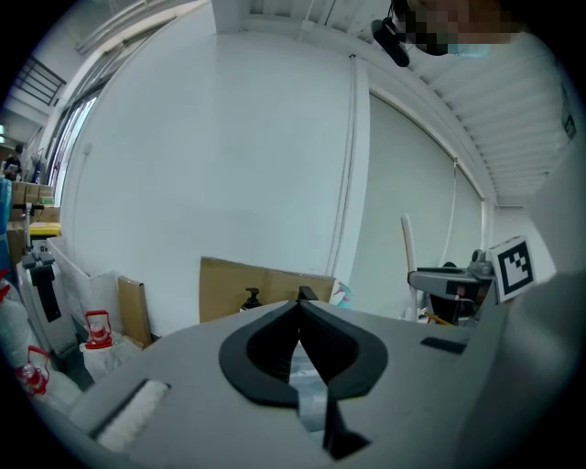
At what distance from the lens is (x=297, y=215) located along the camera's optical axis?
0.607m

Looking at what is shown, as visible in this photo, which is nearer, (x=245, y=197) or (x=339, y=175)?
(x=245, y=197)

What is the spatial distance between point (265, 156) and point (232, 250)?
1.450ft

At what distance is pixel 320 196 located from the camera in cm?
62.3

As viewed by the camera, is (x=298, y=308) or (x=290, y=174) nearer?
(x=298, y=308)

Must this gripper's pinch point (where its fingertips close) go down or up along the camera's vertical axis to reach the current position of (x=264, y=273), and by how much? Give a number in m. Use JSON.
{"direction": "down", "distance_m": 0.120}

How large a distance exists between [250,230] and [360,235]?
0.670m

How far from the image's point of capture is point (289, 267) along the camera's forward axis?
2.000 ft

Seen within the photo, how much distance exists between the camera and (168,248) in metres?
0.503

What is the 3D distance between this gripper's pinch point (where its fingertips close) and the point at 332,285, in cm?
56.7

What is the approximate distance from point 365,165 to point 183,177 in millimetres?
889

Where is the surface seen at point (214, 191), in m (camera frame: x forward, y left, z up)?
(0.534, 0.344, 0.176)

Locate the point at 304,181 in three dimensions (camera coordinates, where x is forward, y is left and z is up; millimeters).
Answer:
(605, -44, 232)

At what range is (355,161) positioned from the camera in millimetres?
627

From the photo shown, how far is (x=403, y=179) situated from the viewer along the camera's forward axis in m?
0.903

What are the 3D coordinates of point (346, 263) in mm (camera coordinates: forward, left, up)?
(642, -252, -149)

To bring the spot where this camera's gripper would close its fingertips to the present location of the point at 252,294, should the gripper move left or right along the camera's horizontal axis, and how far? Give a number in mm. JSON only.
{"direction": "left", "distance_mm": 167}

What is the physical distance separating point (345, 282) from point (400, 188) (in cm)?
86.7

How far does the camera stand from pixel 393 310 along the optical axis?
98.3 centimetres

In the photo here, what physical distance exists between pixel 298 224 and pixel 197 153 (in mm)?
578

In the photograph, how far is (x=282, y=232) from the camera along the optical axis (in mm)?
597

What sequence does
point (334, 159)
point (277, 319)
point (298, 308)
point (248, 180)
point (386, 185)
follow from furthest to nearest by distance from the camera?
point (386, 185), point (334, 159), point (248, 180), point (298, 308), point (277, 319)

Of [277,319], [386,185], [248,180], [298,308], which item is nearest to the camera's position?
[277,319]

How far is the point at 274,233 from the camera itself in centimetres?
59.1

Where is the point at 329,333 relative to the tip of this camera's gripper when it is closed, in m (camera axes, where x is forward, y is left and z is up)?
(-0.041, -0.012, -0.006)

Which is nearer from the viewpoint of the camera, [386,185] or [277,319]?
[277,319]

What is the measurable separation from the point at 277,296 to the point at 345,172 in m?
0.672
